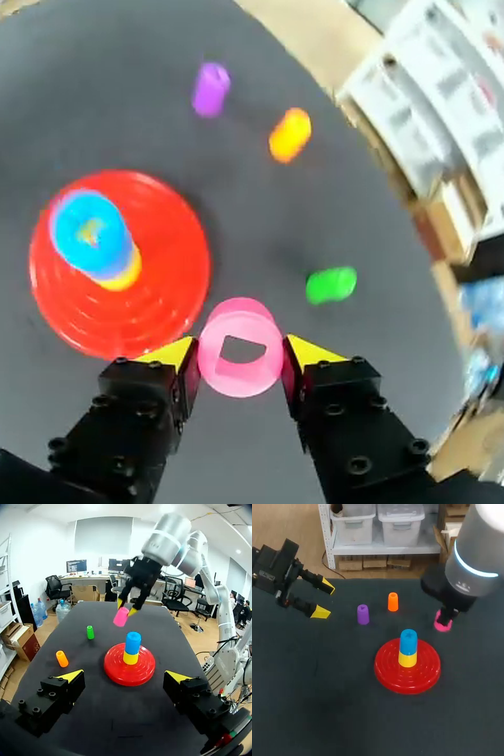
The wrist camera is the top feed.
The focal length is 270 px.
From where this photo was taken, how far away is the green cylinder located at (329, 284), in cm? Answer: 25.5 centimeters
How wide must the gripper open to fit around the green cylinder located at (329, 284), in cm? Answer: 3.2 centimeters
